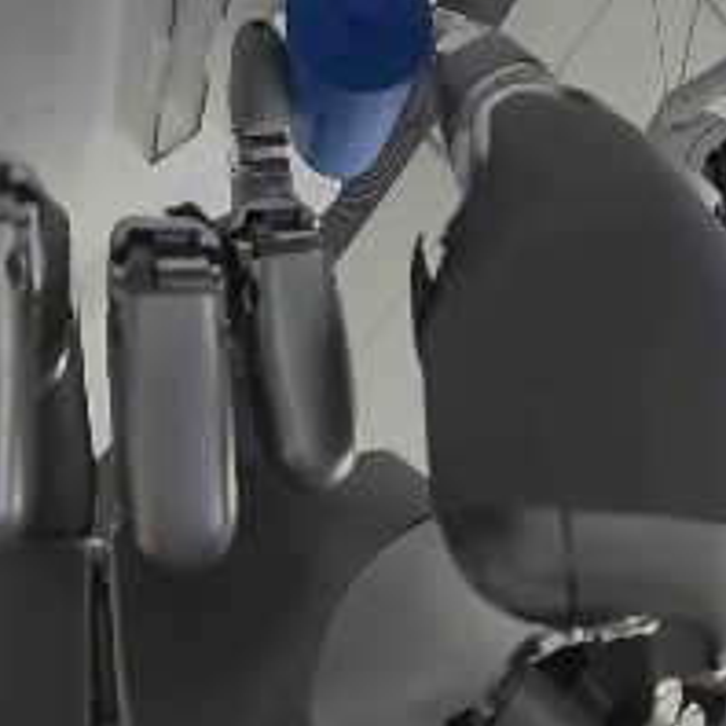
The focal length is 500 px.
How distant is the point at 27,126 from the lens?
84 mm

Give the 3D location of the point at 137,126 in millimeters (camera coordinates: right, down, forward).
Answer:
(-58, -45, 111)

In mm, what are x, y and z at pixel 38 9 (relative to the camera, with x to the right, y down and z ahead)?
(-59, -46, 67)

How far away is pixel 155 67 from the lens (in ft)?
0.306

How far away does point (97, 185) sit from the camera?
0.402ft

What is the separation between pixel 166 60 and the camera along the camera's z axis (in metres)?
0.093

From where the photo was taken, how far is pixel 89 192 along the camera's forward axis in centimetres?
12.1

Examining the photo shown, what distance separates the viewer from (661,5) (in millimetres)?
1132

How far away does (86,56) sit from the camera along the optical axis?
0.280ft

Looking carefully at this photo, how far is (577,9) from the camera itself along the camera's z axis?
4.206 ft

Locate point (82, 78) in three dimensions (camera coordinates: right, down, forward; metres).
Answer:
(-0.062, -0.045, 0.089)

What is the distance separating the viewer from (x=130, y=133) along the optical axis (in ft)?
0.376
